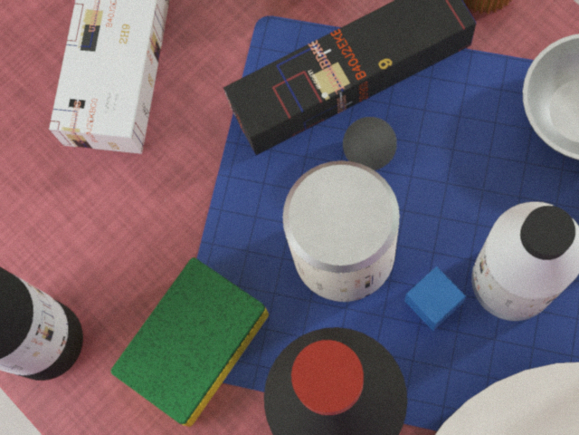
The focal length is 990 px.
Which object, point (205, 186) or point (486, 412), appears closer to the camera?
point (486, 412)

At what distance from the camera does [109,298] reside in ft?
2.434

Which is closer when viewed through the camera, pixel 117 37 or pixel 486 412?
pixel 486 412

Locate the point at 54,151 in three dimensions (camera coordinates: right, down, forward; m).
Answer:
(-0.184, -0.051, 0.776)

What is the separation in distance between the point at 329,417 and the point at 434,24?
381mm

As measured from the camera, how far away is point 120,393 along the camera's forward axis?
0.723 metres

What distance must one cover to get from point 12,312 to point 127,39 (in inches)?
9.97

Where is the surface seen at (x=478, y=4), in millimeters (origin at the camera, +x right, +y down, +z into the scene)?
(145, -164, 768)

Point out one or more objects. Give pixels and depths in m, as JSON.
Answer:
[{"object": "bottle", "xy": [527, 260], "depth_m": 0.599}, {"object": "block", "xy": [434, 298], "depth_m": 0.693}, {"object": "sponge", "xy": [190, 342], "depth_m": 0.695}, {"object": "box", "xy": [346, 68], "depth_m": 0.730}]

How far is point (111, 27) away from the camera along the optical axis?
75.7cm

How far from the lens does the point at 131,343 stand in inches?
27.45

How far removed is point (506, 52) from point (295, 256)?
0.251 metres

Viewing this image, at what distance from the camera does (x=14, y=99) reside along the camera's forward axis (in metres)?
0.790

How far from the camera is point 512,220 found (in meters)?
0.615

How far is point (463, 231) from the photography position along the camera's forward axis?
2.408ft

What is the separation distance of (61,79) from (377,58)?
238 mm

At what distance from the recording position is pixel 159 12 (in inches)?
30.50
